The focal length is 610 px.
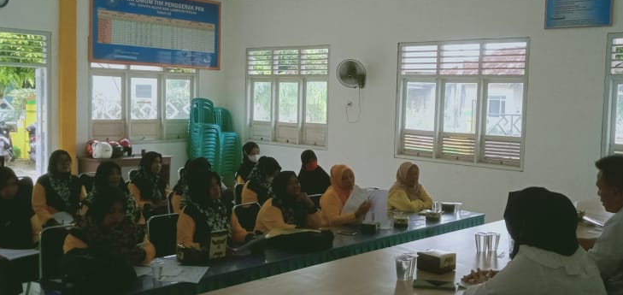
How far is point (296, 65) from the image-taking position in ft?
32.0

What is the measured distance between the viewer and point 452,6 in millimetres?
7695

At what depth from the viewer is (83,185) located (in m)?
5.65

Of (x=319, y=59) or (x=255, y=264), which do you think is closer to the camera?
(x=255, y=264)

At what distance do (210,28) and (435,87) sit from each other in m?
4.26

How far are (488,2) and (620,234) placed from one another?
5.30 m

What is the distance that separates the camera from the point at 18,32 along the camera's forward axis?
8.35m

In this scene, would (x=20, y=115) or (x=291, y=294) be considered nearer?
(x=291, y=294)

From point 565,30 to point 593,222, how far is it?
2971 mm

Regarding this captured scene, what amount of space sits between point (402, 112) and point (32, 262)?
546 centimetres

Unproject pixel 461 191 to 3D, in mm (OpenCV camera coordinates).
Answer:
(1920, 571, 7753)

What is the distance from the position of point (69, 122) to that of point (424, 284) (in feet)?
23.3

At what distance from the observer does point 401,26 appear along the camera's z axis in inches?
326

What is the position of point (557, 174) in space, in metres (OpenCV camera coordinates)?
(2.83, 0.32, 6.87)

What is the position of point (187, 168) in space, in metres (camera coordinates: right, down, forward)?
(-0.86, 0.14, 4.32)

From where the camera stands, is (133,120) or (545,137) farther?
(133,120)

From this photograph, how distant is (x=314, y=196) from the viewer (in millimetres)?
5510

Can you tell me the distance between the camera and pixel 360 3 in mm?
8748

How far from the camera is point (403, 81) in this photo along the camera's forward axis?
27.5 ft

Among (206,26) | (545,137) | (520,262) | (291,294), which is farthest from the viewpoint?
(206,26)

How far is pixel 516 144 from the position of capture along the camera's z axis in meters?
7.28

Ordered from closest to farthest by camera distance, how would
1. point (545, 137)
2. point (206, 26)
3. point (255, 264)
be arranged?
point (255, 264) → point (545, 137) → point (206, 26)

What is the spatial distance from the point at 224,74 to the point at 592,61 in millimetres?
6277
